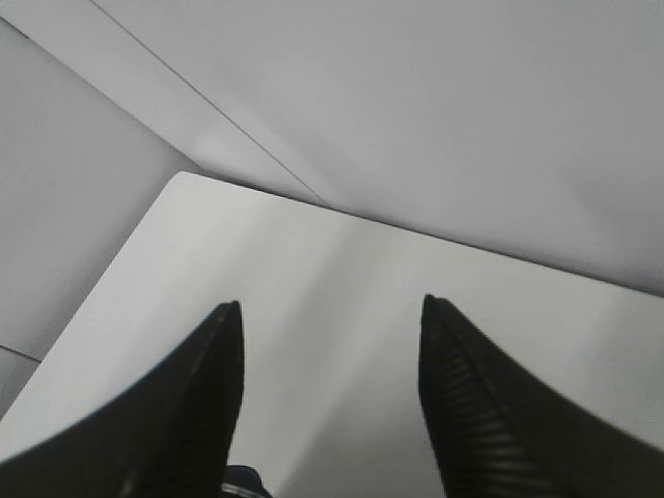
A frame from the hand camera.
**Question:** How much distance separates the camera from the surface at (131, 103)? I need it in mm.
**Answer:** Looks like 647 millimeters.

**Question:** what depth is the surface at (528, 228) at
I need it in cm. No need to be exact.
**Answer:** Estimated at 25 centimeters.

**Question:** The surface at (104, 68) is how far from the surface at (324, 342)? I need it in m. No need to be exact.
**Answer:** Roughly 0.38 meters in a straight line.

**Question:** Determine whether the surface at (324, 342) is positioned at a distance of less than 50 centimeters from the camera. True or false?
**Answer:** True

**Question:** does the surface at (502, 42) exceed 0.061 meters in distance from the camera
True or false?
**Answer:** True

